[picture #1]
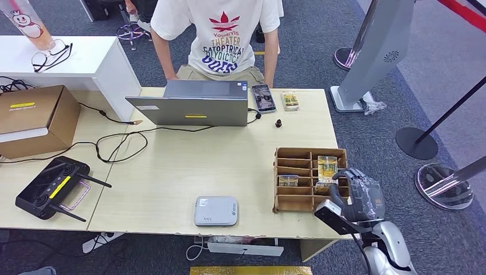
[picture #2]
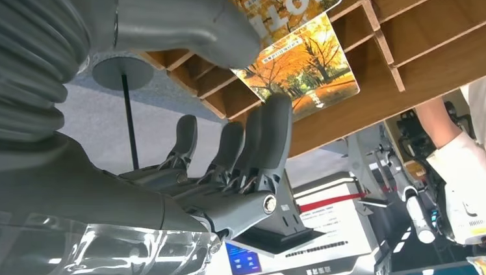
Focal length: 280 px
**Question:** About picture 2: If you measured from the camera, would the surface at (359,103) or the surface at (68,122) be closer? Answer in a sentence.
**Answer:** Of the surface at (359,103) and the surface at (68,122), nearest the camera position is the surface at (359,103).

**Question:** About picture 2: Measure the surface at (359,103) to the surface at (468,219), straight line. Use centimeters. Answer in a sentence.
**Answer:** The Euclidean distance from the surface at (359,103) to the surface at (468,219) measures 192.5 centimetres.

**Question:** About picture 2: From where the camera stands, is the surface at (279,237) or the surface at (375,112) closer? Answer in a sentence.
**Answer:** Of the surface at (375,112) and the surface at (279,237), the one nearer the lens is the surface at (375,112).

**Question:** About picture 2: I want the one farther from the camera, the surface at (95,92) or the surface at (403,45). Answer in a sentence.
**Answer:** Of the pair the surface at (95,92) and the surface at (403,45), the one farther out is the surface at (95,92).

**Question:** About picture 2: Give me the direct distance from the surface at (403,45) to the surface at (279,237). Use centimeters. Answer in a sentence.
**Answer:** The vector from the surface at (403,45) to the surface at (279,237) has a length of 113.0 centimetres.

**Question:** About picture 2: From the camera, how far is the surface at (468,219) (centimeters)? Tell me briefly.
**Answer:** The depth at the surface at (468,219) is 156.8 centimetres.

